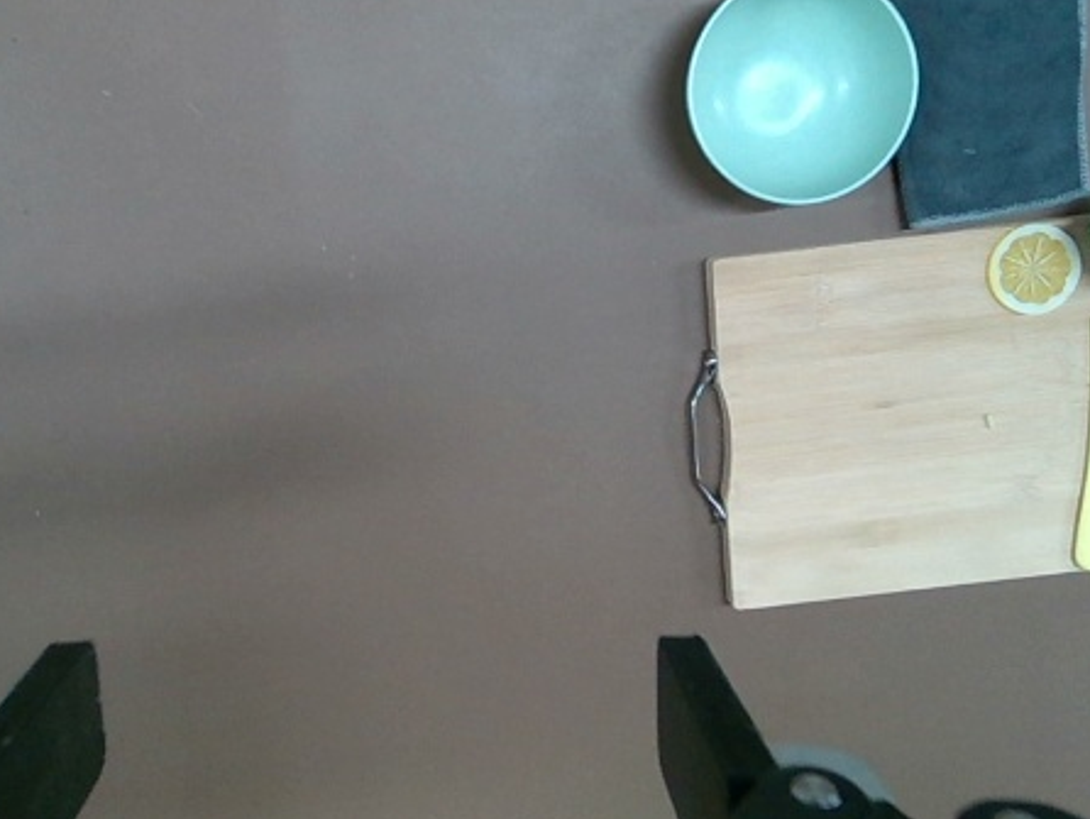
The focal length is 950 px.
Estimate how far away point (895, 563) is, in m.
0.626
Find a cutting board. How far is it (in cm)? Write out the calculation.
Pixel: (927, 416)
Endpoints: (949, 234), (988, 581)
Size in the image = √((988 − 949)² + (581 − 234)²) = 349 px
Physical size ≈ 23.7 cm
Depth = focal length × physical size ÷ size in the image = 950 × 23.7 ÷ 349 = 64.5 cm
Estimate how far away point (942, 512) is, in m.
0.621
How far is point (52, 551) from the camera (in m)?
0.627
